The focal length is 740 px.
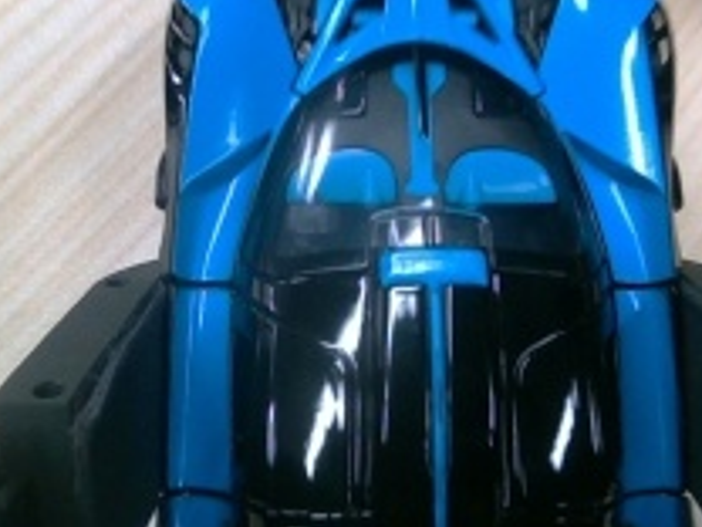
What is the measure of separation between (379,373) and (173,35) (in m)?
0.048

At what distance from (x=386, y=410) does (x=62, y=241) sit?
7.5 centimetres

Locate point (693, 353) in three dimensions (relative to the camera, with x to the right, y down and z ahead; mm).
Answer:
(38, 10, 81)

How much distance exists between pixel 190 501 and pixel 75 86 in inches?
3.30

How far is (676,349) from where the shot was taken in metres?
0.082

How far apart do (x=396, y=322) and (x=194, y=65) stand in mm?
40

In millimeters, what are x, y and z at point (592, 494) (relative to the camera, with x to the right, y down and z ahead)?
(25, 24, 75)

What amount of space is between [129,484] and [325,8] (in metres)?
0.058

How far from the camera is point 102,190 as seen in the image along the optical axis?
4.91 inches

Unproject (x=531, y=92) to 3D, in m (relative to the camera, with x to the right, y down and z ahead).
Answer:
(0.021, -0.020, 0.084)

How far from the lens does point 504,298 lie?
0.249 feet

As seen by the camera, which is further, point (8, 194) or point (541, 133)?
point (8, 194)

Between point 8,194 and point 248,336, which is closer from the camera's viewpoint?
point 248,336

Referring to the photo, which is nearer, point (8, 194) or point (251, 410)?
point (251, 410)

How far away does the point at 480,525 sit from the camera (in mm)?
70

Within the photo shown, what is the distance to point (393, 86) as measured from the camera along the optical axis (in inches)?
3.32

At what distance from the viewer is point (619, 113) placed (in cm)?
8.5

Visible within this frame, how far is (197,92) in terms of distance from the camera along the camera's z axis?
85mm

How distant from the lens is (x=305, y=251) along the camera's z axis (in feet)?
0.257

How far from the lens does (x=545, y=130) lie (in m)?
0.083

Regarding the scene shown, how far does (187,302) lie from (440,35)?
0.138ft
